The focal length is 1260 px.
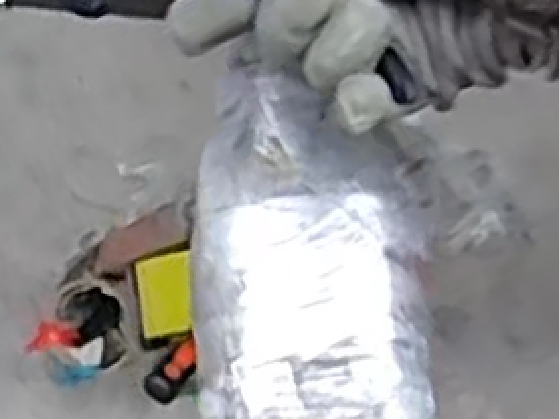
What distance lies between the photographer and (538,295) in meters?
1.379

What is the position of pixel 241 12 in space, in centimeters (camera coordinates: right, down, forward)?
(-1.2, -6.3, 40.2)

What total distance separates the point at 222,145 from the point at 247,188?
0.085ft

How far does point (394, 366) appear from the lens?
51.7 centimetres

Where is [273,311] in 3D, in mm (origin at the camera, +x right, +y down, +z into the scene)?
(-3, 41, 517)

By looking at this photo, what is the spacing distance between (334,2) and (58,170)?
3.459ft

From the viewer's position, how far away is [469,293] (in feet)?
4.513

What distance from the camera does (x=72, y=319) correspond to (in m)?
1.120

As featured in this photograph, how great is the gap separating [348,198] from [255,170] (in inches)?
1.58

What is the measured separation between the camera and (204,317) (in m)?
0.527

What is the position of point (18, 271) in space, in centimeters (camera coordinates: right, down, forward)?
(-28.2, 6.7, 136.0)

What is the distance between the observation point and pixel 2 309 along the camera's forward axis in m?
1.355

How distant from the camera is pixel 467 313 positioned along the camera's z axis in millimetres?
1373

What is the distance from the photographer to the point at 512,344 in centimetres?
137.7

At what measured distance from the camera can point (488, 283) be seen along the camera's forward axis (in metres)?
1.373
